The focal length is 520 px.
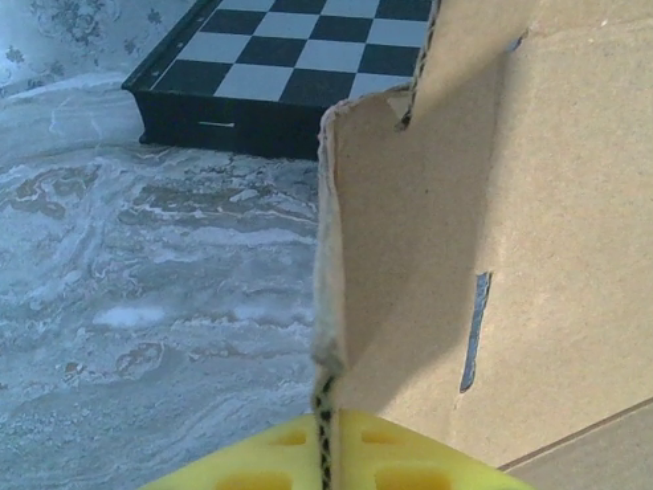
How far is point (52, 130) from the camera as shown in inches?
14.06

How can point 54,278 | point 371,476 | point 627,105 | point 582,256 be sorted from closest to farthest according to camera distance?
1. point 371,476
2. point 627,105
3. point 582,256
4. point 54,278

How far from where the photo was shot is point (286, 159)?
1.078ft

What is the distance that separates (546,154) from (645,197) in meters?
0.041

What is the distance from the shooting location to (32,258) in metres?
0.274

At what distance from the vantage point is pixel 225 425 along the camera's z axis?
209 mm

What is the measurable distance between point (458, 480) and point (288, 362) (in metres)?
0.167

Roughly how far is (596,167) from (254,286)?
0.176 metres

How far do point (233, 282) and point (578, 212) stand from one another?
0.579 ft

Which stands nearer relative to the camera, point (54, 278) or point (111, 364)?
point (111, 364)

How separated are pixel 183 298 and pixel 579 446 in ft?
0.594

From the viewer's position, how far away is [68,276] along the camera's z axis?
265 mm

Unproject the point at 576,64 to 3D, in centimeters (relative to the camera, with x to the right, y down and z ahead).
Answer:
(4.7, -3.4, 9.8)

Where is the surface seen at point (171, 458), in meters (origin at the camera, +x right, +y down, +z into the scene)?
(-0.060, 0.083, 0.200)

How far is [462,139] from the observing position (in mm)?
95

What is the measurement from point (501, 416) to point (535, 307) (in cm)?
4.3

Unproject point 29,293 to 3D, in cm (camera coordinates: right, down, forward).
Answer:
(-14.9, 2.4, 25.8)

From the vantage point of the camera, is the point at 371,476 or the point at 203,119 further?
the point at 203,119

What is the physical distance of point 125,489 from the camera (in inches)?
7.56

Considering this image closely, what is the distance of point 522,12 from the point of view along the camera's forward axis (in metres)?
0.087

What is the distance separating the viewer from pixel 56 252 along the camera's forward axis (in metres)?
0.277

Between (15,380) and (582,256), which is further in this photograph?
(15,380)

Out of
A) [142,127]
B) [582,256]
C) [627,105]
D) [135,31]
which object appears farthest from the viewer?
[135,31]
